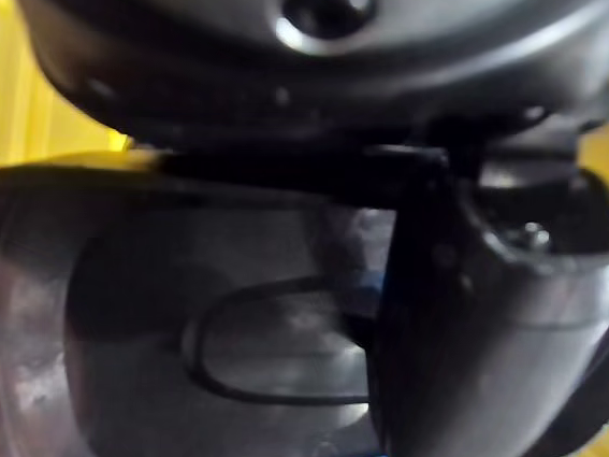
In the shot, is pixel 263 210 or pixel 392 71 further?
pixel 263 210

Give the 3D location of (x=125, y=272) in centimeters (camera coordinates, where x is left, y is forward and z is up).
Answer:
(4.2, 7.9, -1.0)

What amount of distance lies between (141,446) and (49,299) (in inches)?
2.05

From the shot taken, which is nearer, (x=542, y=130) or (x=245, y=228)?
(x=542, y=130)

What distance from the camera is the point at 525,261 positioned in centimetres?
4.3

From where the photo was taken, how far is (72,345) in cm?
8.3

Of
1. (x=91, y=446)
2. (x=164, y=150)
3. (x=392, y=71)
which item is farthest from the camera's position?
(x=91, y=446)

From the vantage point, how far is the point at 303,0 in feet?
0.140

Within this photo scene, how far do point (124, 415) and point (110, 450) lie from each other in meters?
0.015

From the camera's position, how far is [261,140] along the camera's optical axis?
0.061 metres

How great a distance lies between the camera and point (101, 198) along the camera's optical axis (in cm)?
7.3

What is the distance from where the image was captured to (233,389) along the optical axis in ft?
0.301

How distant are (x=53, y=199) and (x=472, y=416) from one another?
9.5cm

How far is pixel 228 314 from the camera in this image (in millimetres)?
83

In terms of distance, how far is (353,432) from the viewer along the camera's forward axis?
0.100m

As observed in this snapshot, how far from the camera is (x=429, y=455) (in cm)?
6.7

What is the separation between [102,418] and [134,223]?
5.8 cm

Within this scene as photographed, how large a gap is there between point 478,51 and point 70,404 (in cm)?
12.0

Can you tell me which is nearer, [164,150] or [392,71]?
[392,71]

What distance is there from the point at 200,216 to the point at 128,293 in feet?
0.088

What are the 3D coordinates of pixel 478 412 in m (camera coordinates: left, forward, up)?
(-0.032, 0.057, -0.034)

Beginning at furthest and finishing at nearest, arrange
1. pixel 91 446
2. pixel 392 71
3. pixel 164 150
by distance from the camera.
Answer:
pixel 91 446
pixel 164 150
pixel 392 71

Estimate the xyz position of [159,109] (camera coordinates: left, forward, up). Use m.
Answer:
(0.024, 0.056, 0.020)
